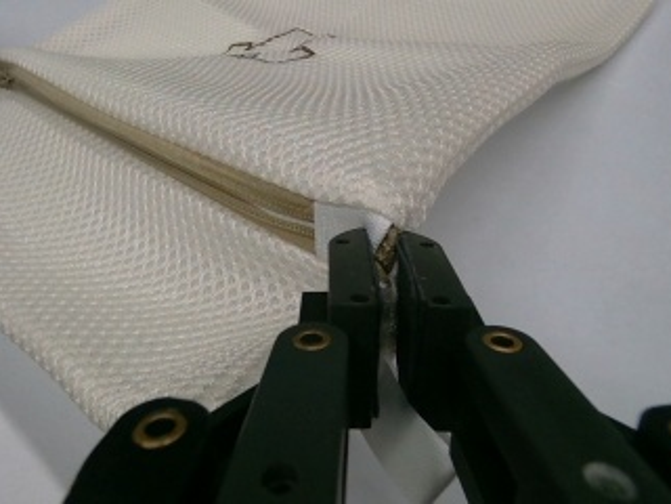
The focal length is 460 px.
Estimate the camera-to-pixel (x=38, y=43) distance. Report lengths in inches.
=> Approximately 12 inches.
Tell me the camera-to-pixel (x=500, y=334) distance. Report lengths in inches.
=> Somewhere near 3 inches.
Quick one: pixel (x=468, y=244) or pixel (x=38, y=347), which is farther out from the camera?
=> Probably pixel (x=468, y=244).
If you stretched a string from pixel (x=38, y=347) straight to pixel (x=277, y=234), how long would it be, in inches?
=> Best guess: 3 inches.
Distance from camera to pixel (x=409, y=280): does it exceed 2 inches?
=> yes
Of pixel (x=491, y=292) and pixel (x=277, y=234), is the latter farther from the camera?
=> no
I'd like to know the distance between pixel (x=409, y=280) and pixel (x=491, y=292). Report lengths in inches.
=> roughly 3 inches
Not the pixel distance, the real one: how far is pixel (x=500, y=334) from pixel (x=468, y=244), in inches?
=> Somewhere around 4 inches.
